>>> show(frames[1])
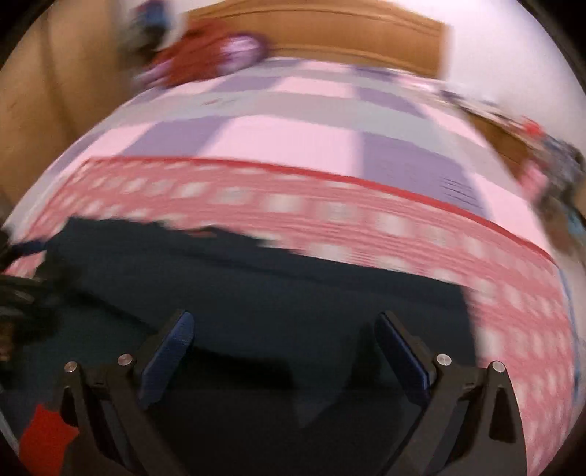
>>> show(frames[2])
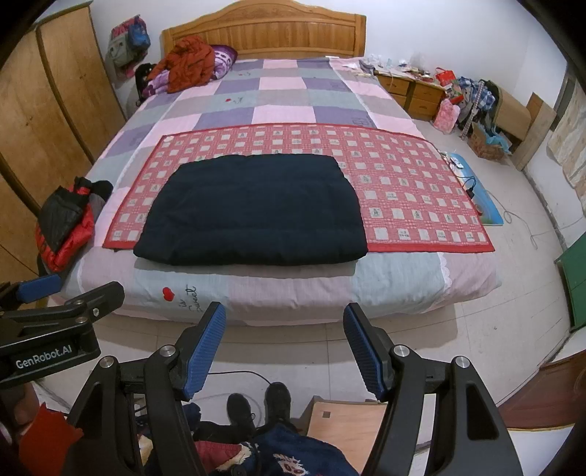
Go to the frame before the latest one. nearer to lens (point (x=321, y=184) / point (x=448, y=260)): point (x=448, y=260)
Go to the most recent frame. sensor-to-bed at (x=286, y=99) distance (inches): 44.4
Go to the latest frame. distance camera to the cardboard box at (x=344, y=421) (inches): 21.2
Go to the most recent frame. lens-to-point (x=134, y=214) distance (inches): 26.7
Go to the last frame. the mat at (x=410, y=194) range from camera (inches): 29.2
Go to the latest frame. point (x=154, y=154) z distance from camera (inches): 34.2
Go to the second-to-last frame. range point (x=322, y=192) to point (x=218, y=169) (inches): 7.0
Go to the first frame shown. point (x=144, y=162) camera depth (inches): 14.7
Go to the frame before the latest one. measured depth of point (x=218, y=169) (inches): 13.5
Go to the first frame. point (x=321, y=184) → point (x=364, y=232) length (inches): 4.0
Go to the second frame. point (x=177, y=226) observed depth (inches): 23.6
